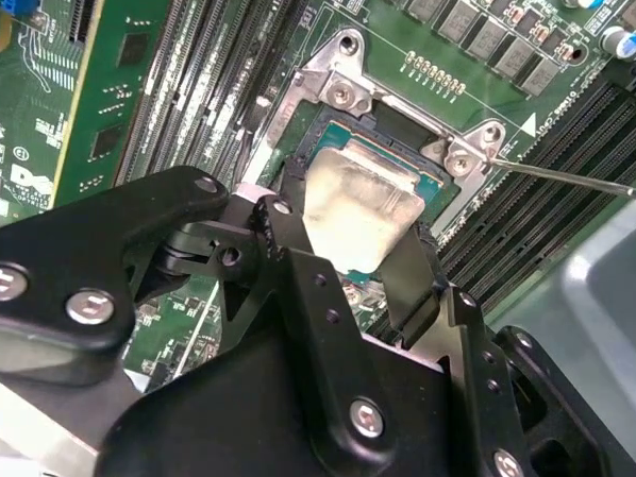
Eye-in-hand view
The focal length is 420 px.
**Question:** Along the camera's optical axis, how much farther is the point at (491,224) than the point at (592,36), in centimeters? A rough figure will do. Say it as you would aloud.
**Answer:** Four centimetres

**Question:** Along the camera's optical axis, how much farther is the point at (506,95) than the point at (395,425), in centimeters? A rough figure will do. Say it as you would aloud.
**Answer:** Seven centimetres

**Question:** Along the camera's optical axis, how much farther is the point at (76,130) than the point at (439,379), in centimeters? A rough figure will do. Say it as you would aloud.
**Answer:** Two centimetres

